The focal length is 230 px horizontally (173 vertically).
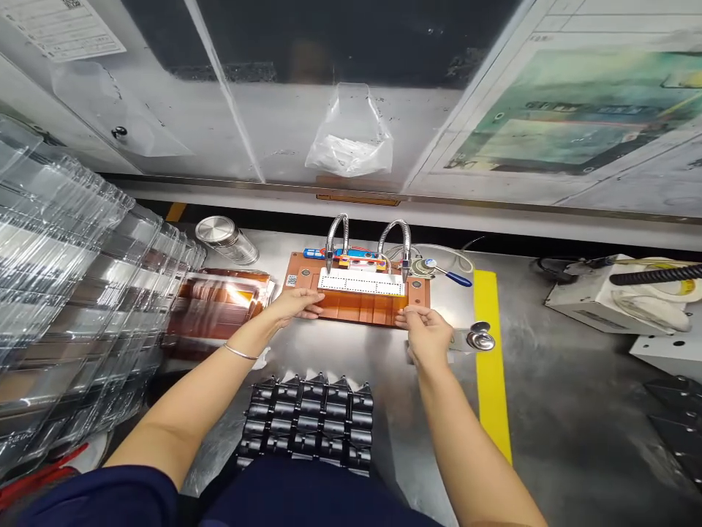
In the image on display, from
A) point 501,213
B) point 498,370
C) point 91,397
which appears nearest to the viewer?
point 91,397

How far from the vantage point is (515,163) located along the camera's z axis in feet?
1.01

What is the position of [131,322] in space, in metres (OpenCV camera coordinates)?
(-0.384, 0.140, 0.340)

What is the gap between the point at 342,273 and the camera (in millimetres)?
471

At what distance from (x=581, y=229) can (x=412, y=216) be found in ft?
1.13

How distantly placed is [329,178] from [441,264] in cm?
41.4

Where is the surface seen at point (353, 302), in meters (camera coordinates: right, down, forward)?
(0.002, 0.106, 0.481)

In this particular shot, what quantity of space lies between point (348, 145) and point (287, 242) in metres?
0.42

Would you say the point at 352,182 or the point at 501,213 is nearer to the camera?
the point at 352,182

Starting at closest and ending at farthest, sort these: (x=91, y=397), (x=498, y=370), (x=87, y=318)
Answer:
(x=87, y=318), (x=91, y=397), (x=498, y=370)

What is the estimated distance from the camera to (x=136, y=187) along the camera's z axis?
1.254ft

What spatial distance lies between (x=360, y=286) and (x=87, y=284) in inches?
16.92

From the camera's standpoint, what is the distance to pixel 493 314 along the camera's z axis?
610mm

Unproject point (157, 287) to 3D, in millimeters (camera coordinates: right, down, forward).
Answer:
(-369, 62, 379)

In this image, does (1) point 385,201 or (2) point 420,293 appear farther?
(2) point 420,293

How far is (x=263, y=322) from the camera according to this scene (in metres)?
0.35

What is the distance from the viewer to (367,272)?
48.8 cm

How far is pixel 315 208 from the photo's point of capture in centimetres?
47.4

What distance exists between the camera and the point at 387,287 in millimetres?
474

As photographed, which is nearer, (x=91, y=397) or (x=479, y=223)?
(x=91, y=397)

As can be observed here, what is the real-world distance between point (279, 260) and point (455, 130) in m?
0.51

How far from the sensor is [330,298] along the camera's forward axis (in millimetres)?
475

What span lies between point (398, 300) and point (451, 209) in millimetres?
255
